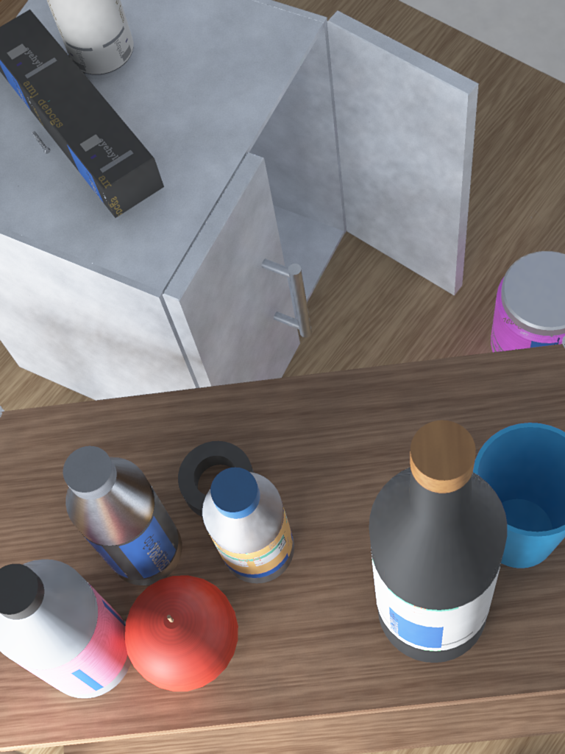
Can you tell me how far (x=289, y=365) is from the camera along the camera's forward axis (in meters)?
1.138

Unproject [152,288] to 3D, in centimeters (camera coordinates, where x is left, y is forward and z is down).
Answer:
(9.4, 82.3, -6.4)

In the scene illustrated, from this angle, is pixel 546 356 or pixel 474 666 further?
pixel 546 356

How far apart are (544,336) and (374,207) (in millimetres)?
217

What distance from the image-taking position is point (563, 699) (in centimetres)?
95.9

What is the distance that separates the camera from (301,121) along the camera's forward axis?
1.051 meters

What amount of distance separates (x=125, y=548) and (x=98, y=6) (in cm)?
40.3

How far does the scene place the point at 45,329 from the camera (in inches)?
39.98

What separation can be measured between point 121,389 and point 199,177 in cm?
27.8

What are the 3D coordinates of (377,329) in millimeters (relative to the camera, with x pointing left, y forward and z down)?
(-95, 1145, -48)

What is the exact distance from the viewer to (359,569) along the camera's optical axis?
32.01 inches

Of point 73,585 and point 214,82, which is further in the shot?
point 214,82

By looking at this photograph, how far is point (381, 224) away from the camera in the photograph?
3.710ft

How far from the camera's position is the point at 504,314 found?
103.4 cm

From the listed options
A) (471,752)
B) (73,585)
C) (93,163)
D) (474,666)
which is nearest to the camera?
(73,585)

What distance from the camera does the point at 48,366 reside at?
1116mm

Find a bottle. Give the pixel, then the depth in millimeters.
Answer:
[121, 515], 712 millimeters

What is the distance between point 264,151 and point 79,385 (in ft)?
0.969
